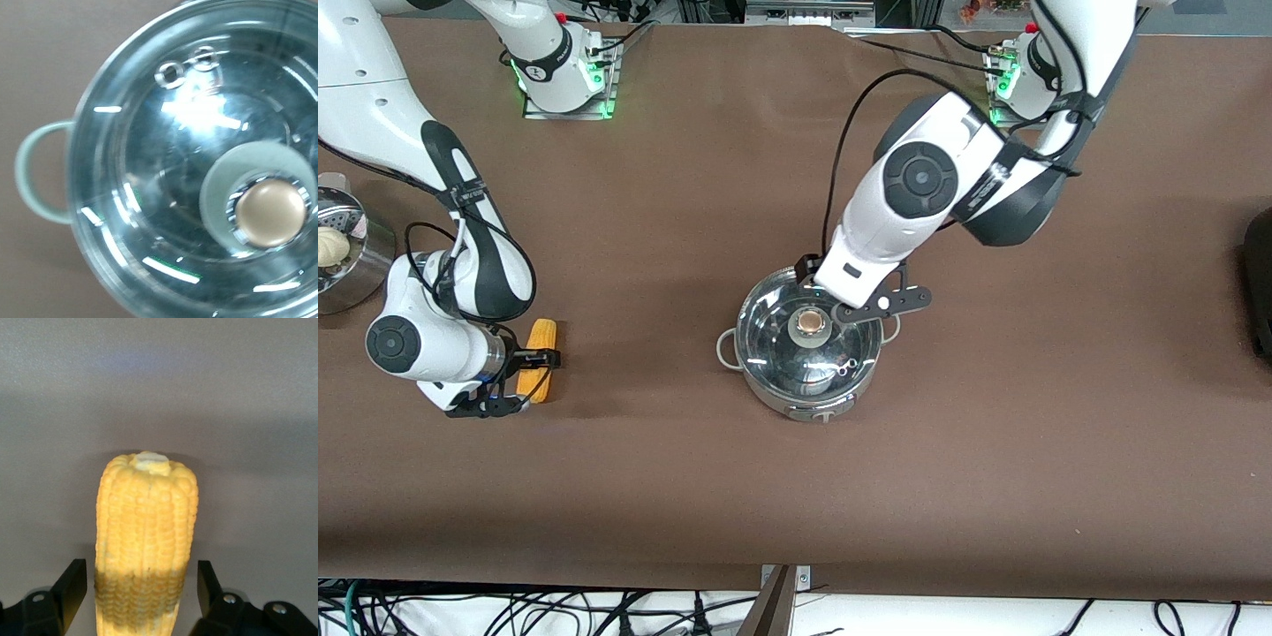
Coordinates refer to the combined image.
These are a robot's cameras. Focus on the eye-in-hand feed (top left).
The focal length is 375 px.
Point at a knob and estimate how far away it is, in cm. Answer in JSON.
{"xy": [271, 213], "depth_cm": 19.7}
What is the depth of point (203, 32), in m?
0.240
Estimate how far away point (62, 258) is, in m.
0.394
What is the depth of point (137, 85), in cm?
24.6
